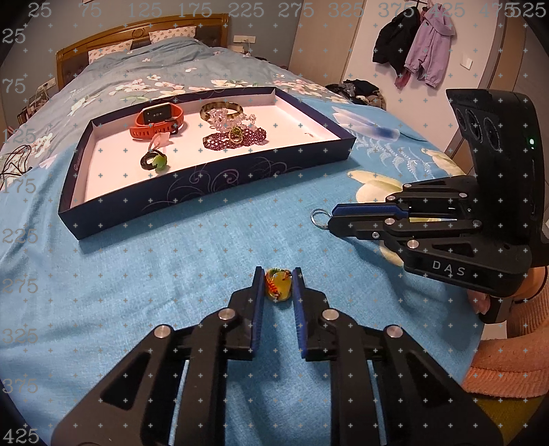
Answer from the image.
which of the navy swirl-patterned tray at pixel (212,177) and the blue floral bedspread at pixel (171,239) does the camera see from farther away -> navy swirl-patterned tray
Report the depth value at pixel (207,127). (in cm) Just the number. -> 23.3
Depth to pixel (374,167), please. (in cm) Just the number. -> 24.6
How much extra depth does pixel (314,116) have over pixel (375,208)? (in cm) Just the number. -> 12.1
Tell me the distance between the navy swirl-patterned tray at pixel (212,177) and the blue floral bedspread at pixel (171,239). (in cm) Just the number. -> 5.6
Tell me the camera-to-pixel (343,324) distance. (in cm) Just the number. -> 7.1
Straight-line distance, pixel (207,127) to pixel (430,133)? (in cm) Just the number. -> 160.7
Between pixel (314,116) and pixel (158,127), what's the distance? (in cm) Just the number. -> 20.1
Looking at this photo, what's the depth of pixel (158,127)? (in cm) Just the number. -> 19.6
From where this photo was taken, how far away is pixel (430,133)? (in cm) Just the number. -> 114.9
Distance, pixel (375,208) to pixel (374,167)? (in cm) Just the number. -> 13.1
